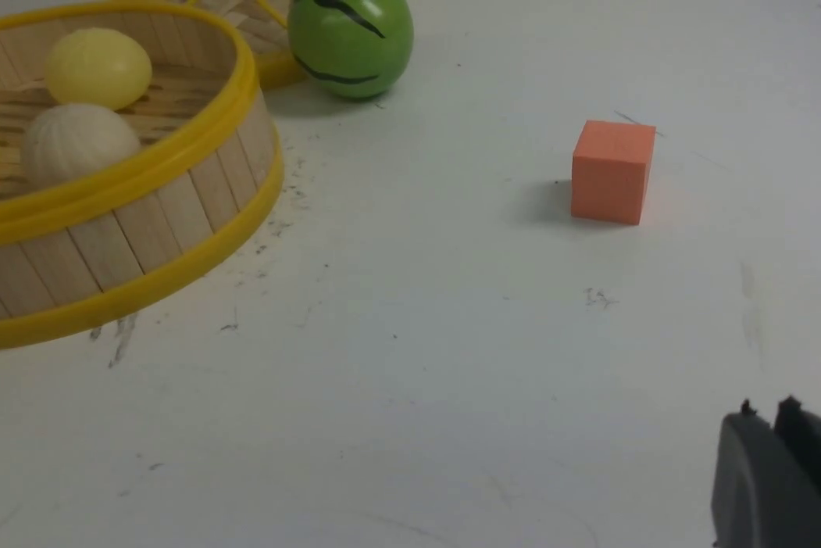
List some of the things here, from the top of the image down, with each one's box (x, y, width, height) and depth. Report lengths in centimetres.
- green watermelon toy: [287, 0, 126, 98]; 41.0 cm
- yellow ball: [45, 28, 107, 82]; 39.0 cm
- white ball: [21, 104, 120, 84]; 32.7 cm
- orange cube block: [571, 120, 85, 105]; 32.9 cm

